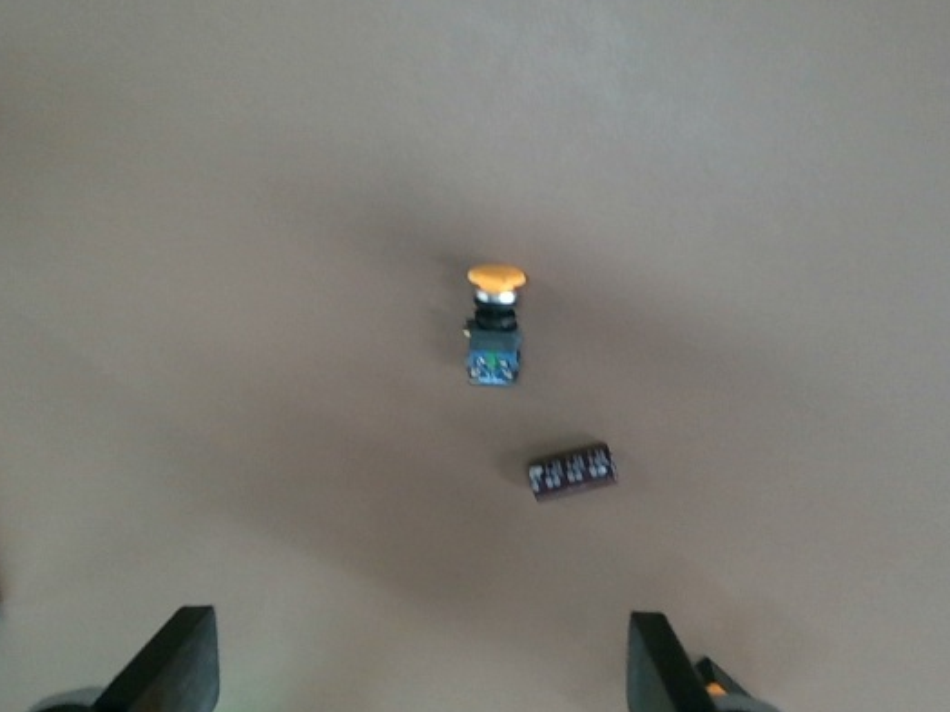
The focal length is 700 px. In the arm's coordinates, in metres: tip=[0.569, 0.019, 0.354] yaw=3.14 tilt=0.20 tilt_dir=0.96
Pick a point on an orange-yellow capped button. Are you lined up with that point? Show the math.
Orange-yellow capped button: at (495, 319)
Going straight down, the gripper lands at: (509, 327)
Error right in the picture ≈ -0.010 m
Error up in the picture ≈ 0.006 m
Picture right, in the arm's axes = (cos(yaw), sin(yaw)) = (cos(3.14), sin(3.14)) = (-1.000, 0.002)
Picture up, in the arm's axes = (-sin(yaw), cos(yaw)) = (-0.002, -1.000)
Move = error right * picture right + error up * picture up = -0.010 * (-1.000, 0.002) + 0.006 * (-0.002, -1.000) = (0.010, -0.006) m
Target = tip + move = (0.569, 0.019) + (0.010, -0.006) = (0.579, 0.013) m
Length of the move = sqrt(0.010^2 + (-0.006)^2) = 0.012 m
Lined up (within 0.02 m)? 0.012 < 0.02, so yes
